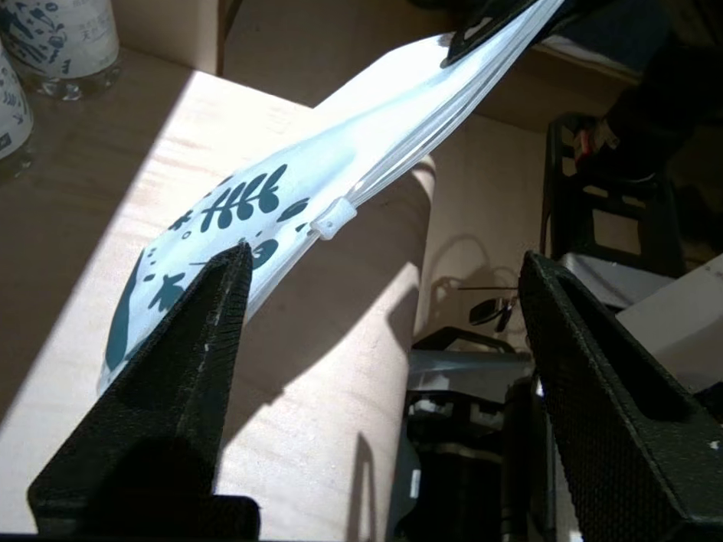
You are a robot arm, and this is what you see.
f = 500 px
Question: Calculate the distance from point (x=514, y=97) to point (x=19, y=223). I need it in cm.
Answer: approximately 147.4 cm

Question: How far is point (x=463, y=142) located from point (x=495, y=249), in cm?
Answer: approximately 36.3 cm

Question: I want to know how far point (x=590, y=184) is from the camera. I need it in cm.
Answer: approximately 57.7 cm

